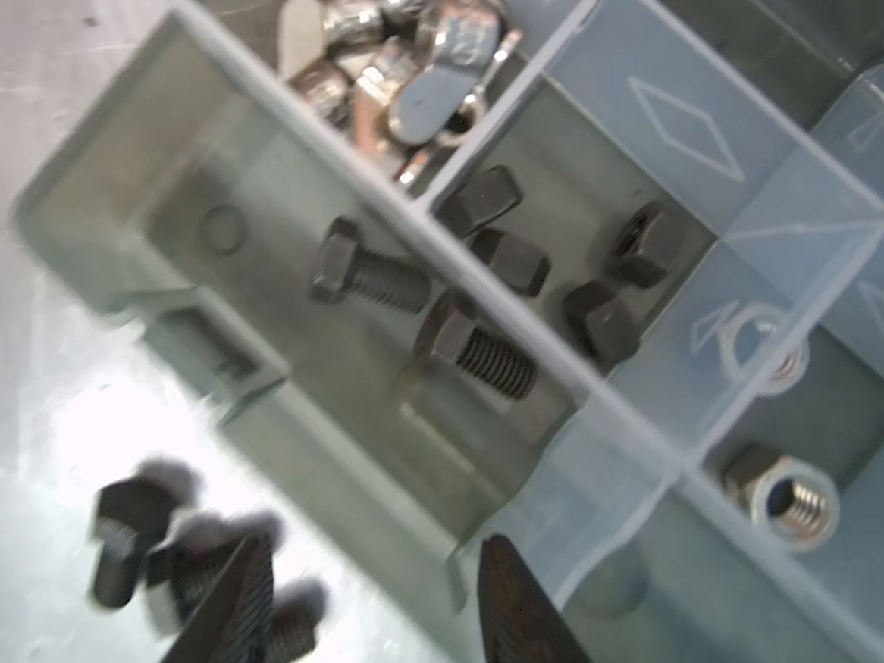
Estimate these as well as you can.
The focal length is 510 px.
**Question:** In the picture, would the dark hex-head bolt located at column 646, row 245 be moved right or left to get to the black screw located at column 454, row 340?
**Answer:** left

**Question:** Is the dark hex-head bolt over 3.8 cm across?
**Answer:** No.

